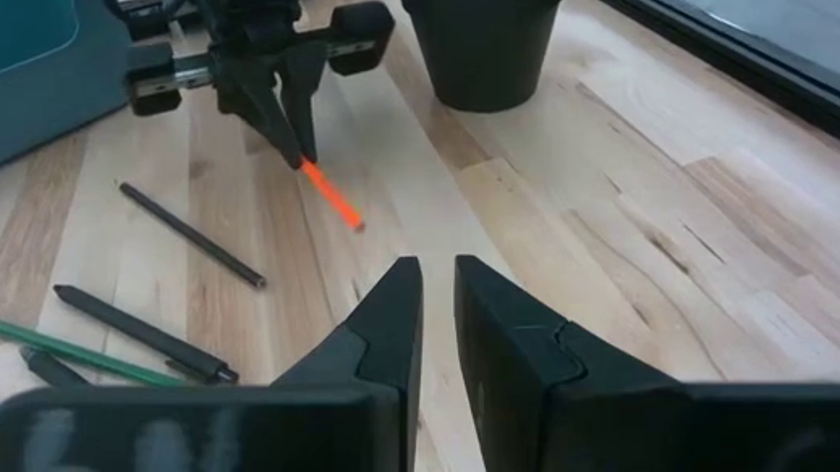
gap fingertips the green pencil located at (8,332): 29.6 cm
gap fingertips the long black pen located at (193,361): 19.7 cm
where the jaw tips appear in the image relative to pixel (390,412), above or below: above
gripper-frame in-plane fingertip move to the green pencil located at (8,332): 22.3 cm left, 12.5 cm down
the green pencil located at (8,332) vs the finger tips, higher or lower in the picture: lower
